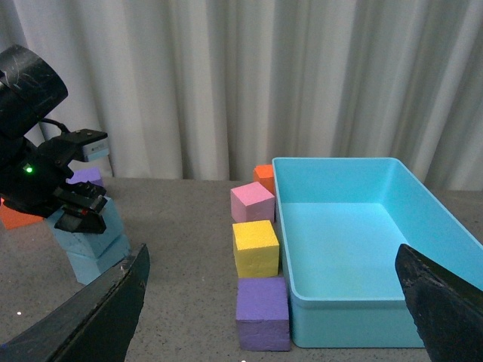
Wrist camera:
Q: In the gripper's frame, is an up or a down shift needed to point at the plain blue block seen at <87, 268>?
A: Move the gripper down.
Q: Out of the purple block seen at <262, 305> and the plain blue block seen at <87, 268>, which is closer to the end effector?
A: Closest is the purple block.
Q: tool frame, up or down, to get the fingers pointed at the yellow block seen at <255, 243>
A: Move the gripper down.
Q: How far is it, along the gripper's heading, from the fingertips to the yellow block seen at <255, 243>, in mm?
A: Roughly 252 millimetres ahead of the tips.
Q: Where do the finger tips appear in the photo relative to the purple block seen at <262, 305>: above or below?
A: The finger tips appear above the purple block seen at <262, 305> in the photo.
